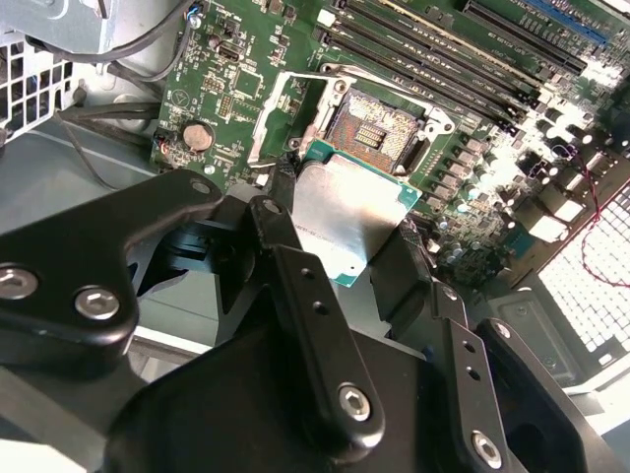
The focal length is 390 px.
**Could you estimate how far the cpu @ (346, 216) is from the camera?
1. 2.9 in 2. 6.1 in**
2. 6.1 in

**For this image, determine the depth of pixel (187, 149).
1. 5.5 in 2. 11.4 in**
2. 11.4 in

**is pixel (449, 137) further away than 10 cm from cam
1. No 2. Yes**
2. Yes

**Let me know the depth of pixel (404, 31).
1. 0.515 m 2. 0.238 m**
2. 0.238 m

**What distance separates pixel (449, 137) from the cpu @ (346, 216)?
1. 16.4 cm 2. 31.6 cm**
1. 16.4 cm

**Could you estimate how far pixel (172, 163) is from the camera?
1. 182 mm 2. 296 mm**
2. 296 mm

